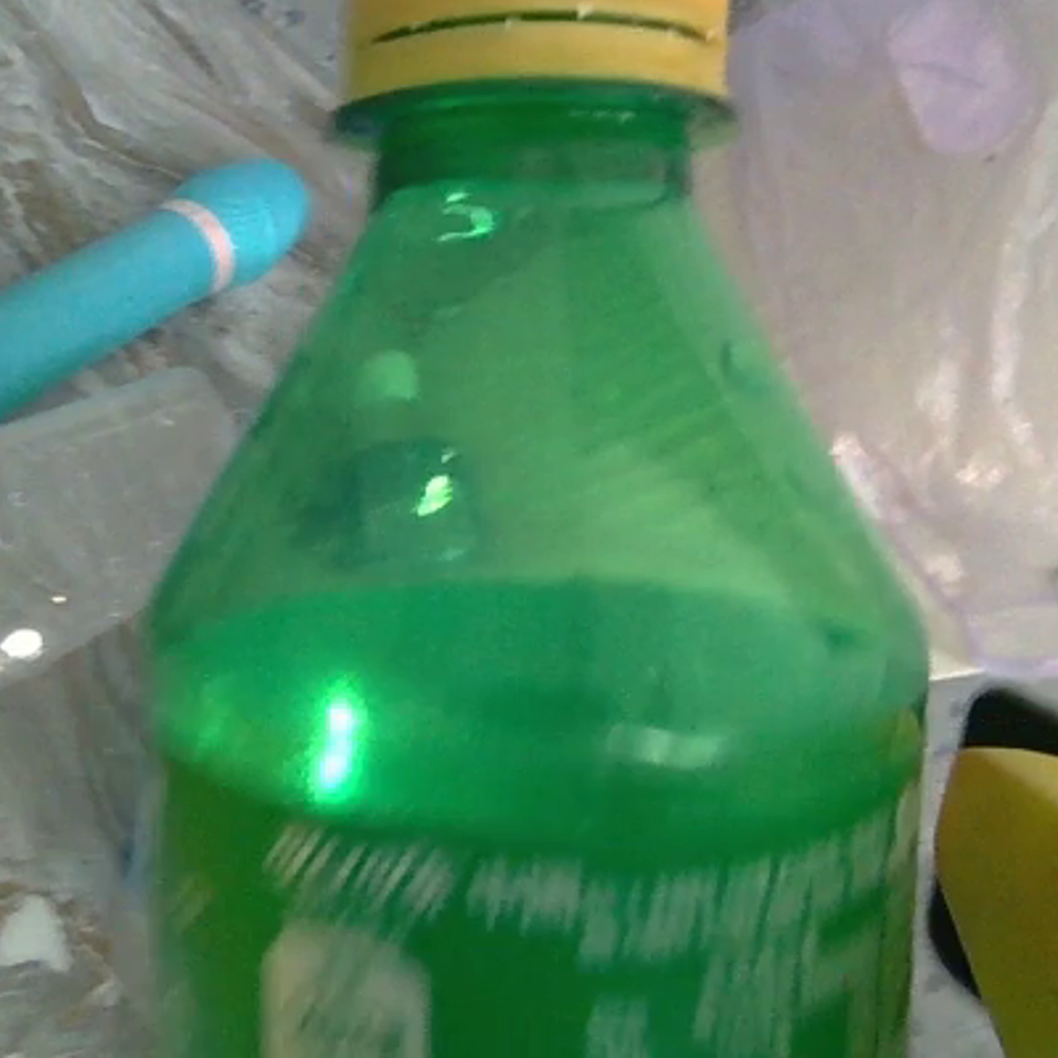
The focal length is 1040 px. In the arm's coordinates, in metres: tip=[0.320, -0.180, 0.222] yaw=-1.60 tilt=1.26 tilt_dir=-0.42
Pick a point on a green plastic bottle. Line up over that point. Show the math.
Green plastic bottle: pixel (543, 675)
Spot straight below the gripper: (416, 815)
Gap right in the picture ≈ -0.021 m (measured in the arm's xy plane; from this camera angle, the point appears right of the landing spot)
Gap up in the picture ≈ -0.001 m
Picture right, in the arm's axes = (cos(yaw), sin(yaw)) = (cos(-1.60), sin(-1.60)) = (-0.029, -1.000)
Picture up, in the arm's axes = (-sin(yaw), cos(yaw)) = (1.000, -0.029)
Move = gap right × picture right + gap up × picture up = -0.021 × (-0.029, -1.000) + (-0.001) × (1.000, -0.029) = (0.000, 0.021) m
New position = tip + move = (0.320, -0.180) + (0.000, 0.021) = (0.320, -0.159) m
Length of the move = √(0.000² + 0.021²) = 0.021 m
Lined up before moving (within 0.02 m)? 0.021 ≥ 0.02, so no
